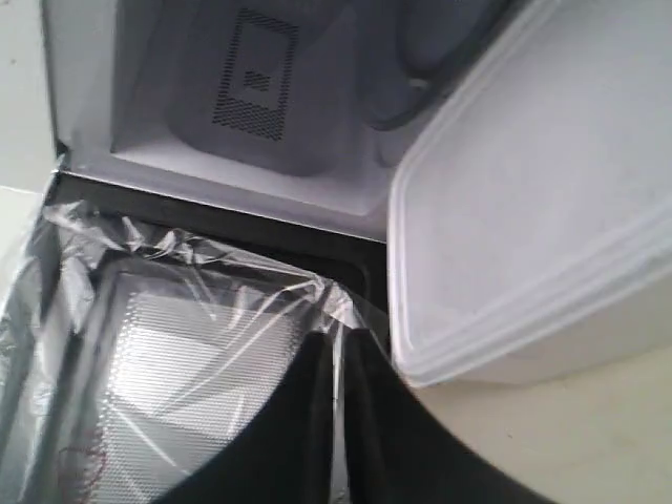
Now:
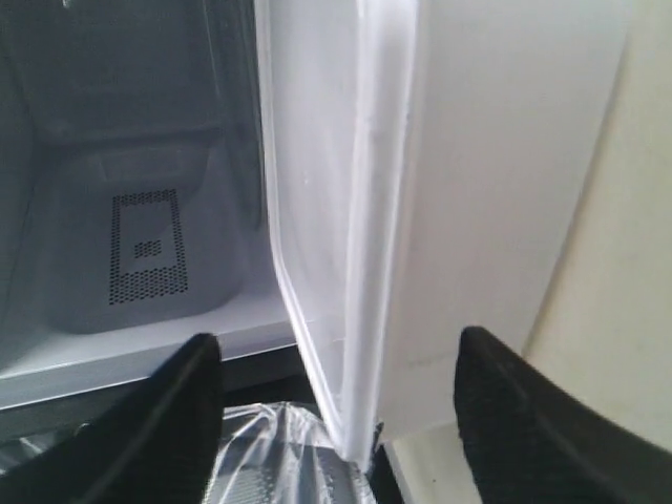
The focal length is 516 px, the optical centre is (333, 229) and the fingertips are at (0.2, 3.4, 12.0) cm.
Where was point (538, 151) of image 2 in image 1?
out of view
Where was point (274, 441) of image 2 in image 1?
[313, 305]
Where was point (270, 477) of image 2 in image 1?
[298, 328]
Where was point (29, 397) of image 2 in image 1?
[141, 183]
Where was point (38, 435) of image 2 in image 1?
[140, 222]
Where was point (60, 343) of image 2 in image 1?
[176, 147]
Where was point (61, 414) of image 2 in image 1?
[163, 211]
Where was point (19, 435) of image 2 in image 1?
[124, 213]
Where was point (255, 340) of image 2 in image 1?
[330, 220]
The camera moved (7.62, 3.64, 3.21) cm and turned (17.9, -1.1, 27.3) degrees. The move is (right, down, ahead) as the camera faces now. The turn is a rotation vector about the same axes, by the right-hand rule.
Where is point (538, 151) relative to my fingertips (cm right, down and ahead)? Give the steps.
In image 1: out of view, so can't triangulate
Depth by eye ≈ 12.2 cm
Right of the camera = (x − centre x) × depth ÷ focal length = (538 − 333) × 12.2 ÷ 516 = 4.8 cm
Down from the camera = (y − centre y) × depth ÷ focal length = (151 − 229) × 12.2 ÷ 516 = -1.8 cm
Offset = (right, down, depth) − fingertips = (4.8, -1.8, 12.2) − (0.2, 3.4, 12.0) = (4.6, -5.2, 0.2) cm
Is that point where the fingertips would close? no
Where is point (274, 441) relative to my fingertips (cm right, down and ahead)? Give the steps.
In image 1: (313, 305)
Lens distortion: small
With the camera's turn undone = (313, 305) rotated by (-17.9, 1.1, -27.3) degrees = (403, 476)
Shift in x = 403 − 274 = 129 px
Pixels from centre = 403 − 333 = 70 px
Depth = (focal length × move right − pixels from centre × move ahead) ÷ shift = (516 × 7.62 − 70 × 3.21) ÷ 129 = (3931.92 − 224.7) ÷ 129 = 3707.22 ÷ 129 = 28.7 cm
Right of the camera = (x − centre x) × depth ÷ focal length = (274 − 333) × 28.7 ÷ 516 = -3.3 cm
Down from the camera = (y − centre y) × depth ÷ focal length = (441 − 229) × 28.7 ÷ 516 = 11.8 cm
Offset = (right, down, depth) − fingertips = (-3.3, 11.8, 28.7) − (0.2, 3.4, 12.0) = (-3.5, 8.4, 16.7) cm
Is that point where the fingertips would close? no
